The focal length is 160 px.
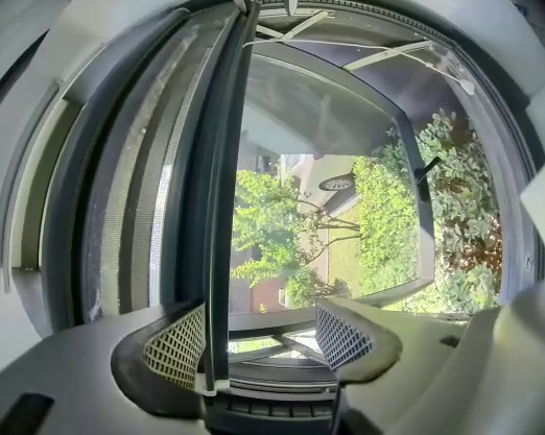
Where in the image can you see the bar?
[223, 186]

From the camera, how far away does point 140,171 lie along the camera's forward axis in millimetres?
186

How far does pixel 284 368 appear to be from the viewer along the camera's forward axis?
0.438 ft

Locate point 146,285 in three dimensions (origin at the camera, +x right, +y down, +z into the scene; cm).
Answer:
(-18.3, 9.9, 17.9)

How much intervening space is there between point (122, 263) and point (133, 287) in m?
0.037

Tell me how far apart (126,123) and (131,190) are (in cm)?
9.7

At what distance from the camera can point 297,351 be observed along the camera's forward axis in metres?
0.171

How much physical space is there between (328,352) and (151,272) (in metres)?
0.237

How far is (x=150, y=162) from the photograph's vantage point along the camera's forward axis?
0.201 m

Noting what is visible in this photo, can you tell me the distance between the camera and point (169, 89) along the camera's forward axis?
0.708ft

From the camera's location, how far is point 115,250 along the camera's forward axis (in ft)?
0.478

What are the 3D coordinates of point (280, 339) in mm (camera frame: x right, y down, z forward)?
(14, 179, 195)

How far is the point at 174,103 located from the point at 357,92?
1.813 feet

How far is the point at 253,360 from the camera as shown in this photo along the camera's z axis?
148 mm

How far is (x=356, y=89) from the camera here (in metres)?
0.423
